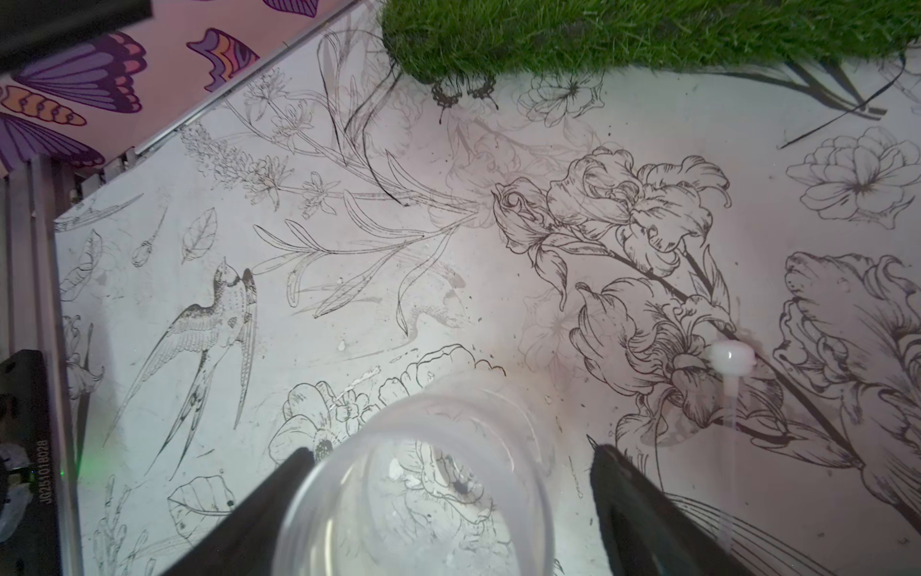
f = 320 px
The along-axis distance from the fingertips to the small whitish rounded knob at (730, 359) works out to 6.8 centimetres.
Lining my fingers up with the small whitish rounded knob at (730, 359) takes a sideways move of 13.9 centimetres to the right.
